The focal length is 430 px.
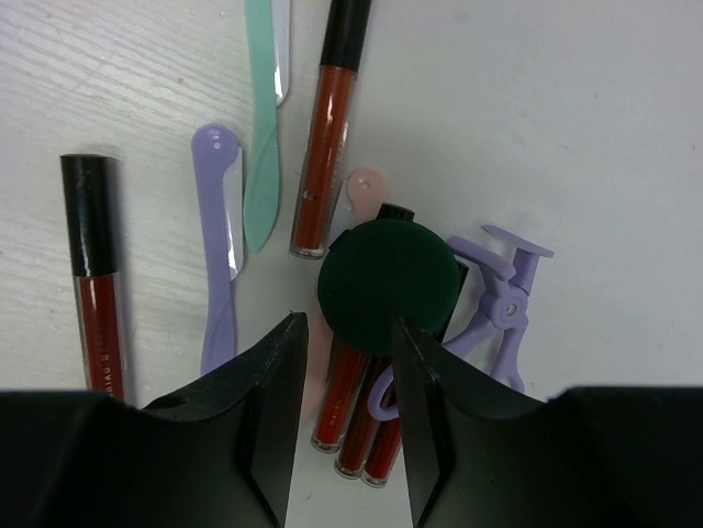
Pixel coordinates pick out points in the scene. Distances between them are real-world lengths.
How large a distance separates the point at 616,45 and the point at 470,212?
0.088m

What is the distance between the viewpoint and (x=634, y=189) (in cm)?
18.9

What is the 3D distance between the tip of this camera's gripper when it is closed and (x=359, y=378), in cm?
3.4

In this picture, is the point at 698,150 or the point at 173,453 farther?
the point at 698,150

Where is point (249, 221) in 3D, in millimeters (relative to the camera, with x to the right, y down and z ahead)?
(-35, -14, 154)

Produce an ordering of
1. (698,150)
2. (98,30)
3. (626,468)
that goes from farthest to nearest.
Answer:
(698,150)
(98,30)
(626,468)

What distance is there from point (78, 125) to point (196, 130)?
3.6cm

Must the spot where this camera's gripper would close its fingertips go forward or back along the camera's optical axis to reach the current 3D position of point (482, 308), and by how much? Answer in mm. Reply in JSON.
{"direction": "forward", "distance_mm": 24}

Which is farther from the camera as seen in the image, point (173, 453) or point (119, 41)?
point (119, 41)

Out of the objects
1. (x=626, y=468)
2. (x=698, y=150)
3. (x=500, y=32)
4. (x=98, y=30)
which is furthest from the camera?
(x=698, y=150)

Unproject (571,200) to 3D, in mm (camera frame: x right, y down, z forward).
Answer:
(95, -26, 183)

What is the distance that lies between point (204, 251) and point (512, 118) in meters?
0.127

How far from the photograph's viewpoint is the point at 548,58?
165mm

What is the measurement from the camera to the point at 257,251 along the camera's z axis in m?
0.158

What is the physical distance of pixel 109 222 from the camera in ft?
0.460

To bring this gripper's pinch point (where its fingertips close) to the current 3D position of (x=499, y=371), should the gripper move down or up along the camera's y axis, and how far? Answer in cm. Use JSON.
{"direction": "down", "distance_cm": 2.7}

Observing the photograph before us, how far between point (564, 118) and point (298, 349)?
13.9 cm

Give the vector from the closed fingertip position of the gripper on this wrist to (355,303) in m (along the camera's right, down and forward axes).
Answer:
(0.003, -0.006, 0.005)

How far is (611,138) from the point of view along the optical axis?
180 mm

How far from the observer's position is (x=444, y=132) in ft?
0.536

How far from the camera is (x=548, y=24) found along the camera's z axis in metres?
0.162

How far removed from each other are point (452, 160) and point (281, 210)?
68 mm

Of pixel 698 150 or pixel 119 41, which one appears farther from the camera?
pixel 698 150

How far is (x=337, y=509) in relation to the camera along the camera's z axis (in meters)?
0.196

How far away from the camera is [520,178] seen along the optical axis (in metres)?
0.175

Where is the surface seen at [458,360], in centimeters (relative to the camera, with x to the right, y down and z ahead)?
(2.5, 2.2, 9.8)

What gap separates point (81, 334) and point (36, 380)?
0.092ft
